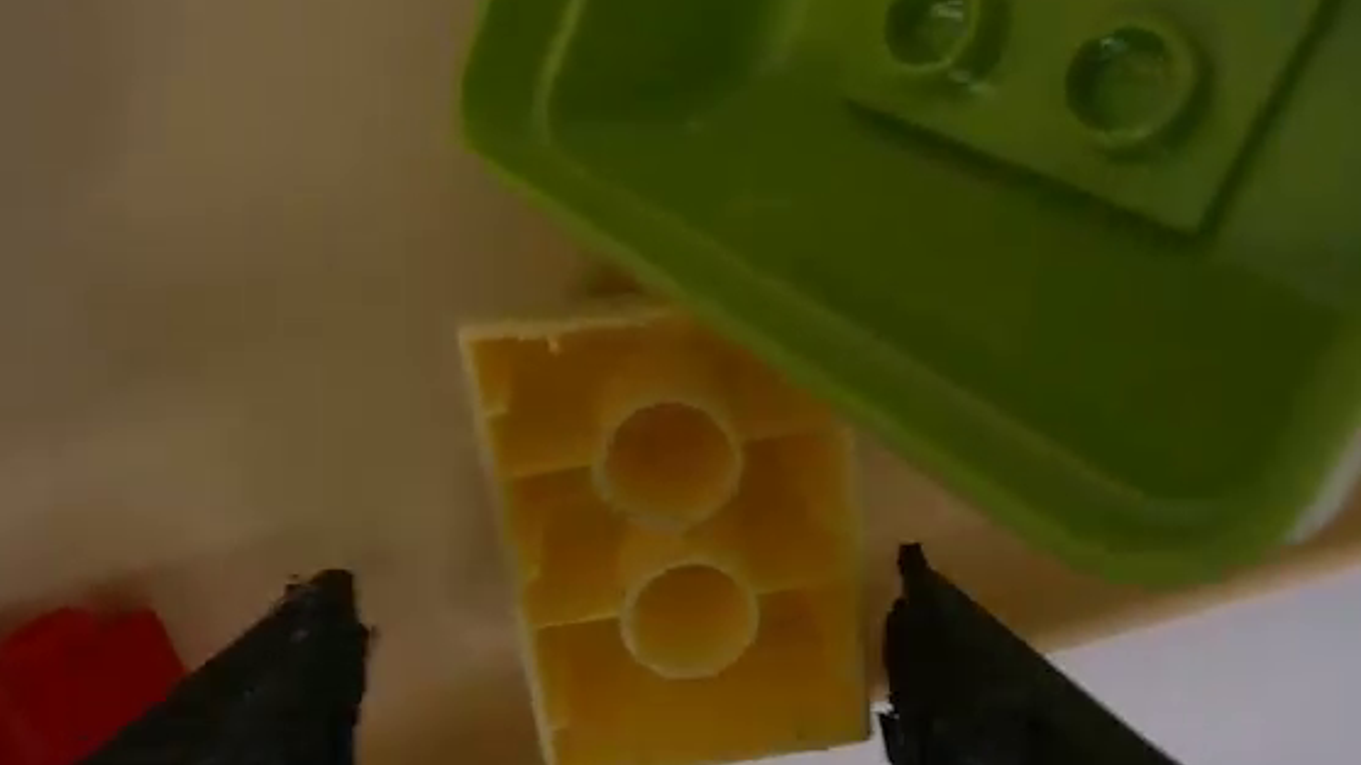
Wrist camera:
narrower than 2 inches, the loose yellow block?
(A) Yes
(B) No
(A)
